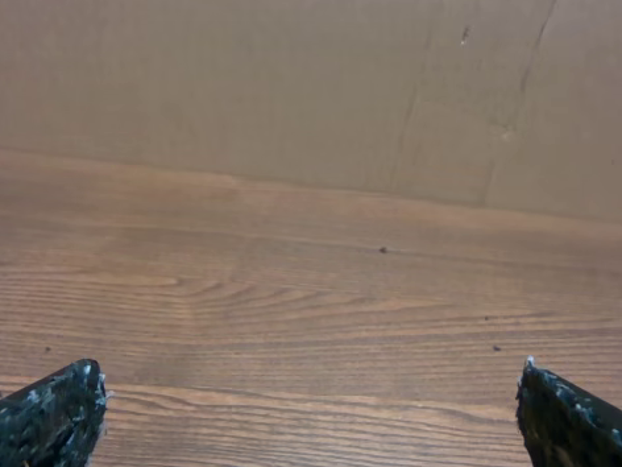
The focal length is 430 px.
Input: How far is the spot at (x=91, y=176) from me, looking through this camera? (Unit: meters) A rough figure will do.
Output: 0.56 m.
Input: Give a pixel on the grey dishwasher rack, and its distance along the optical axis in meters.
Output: I can't spot any grey dishwasher rack.
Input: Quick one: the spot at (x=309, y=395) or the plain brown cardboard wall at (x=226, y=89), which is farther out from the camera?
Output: The plain brown cardboard wall at (x=226, y=89).
